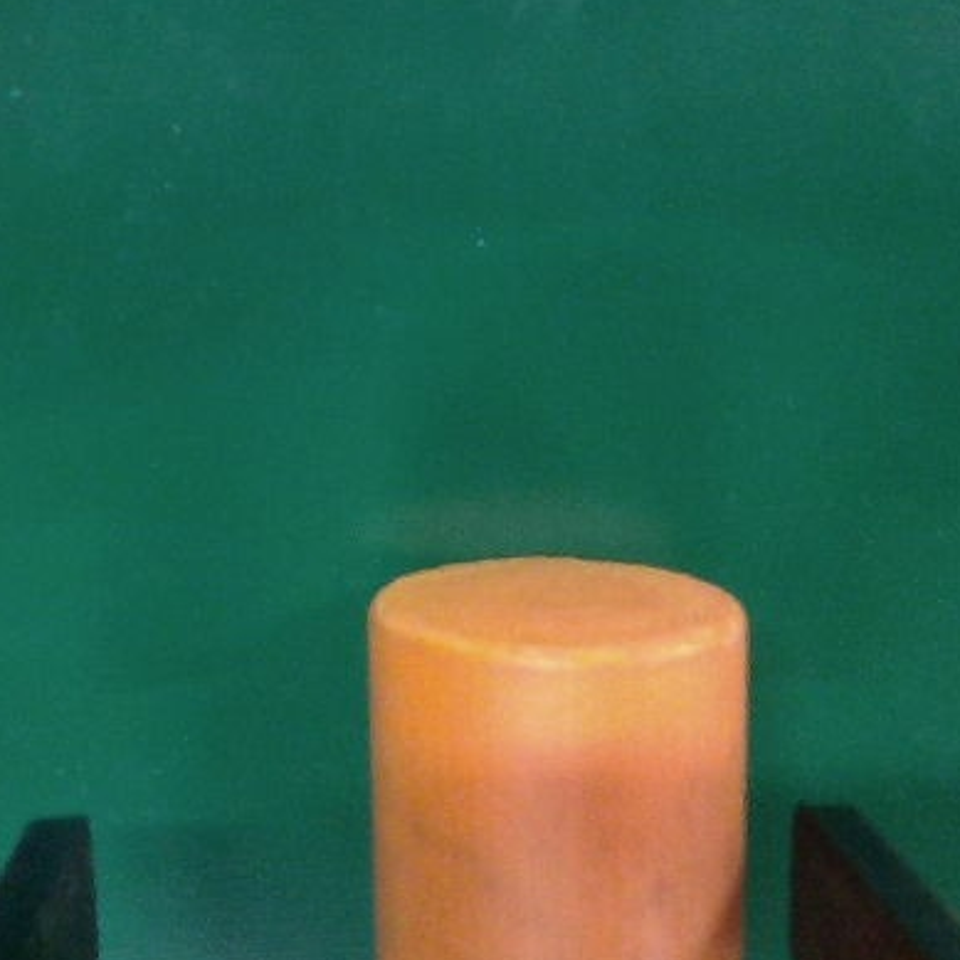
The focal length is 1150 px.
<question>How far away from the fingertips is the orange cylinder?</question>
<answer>I estimate 4.4 cm.</answer>
